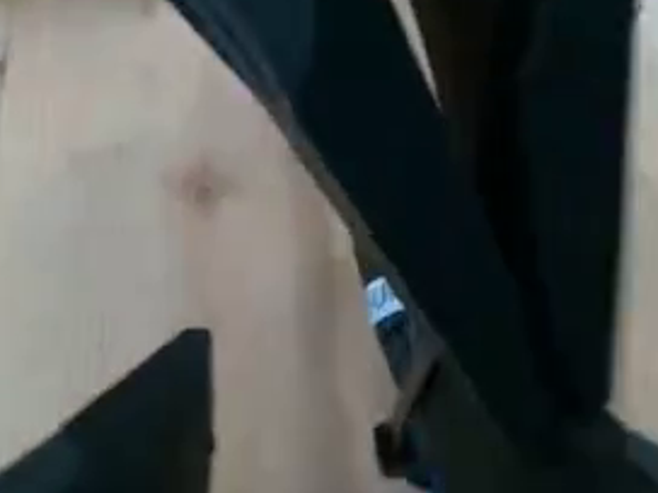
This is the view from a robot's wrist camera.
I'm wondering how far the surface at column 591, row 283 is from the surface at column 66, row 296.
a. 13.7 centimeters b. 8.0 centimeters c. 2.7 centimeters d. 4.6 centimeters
a
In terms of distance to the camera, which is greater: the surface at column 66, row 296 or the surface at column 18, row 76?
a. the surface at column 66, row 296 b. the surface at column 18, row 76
b
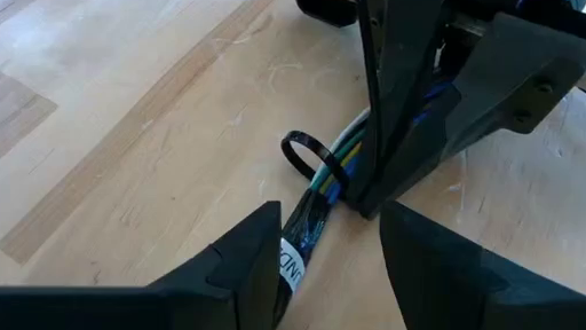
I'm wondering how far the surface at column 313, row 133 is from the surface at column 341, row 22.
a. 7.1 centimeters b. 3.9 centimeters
a
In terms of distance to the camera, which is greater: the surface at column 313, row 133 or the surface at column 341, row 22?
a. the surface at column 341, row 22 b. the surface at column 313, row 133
a
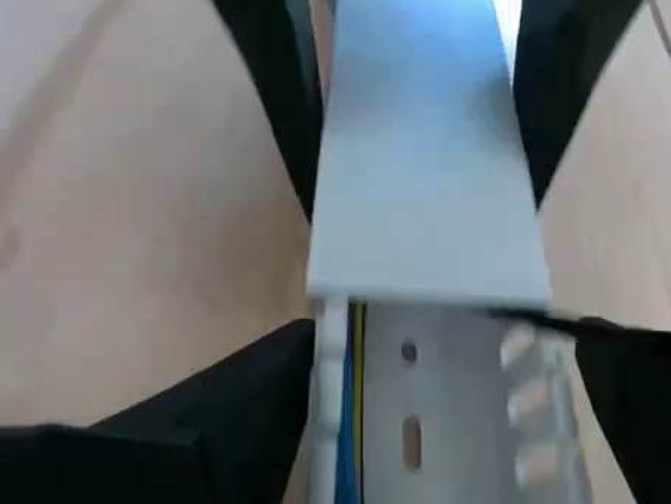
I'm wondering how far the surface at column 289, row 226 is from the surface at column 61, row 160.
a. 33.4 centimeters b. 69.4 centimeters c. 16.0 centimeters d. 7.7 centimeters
d
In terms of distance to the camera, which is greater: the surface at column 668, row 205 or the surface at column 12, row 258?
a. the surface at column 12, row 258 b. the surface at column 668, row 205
b
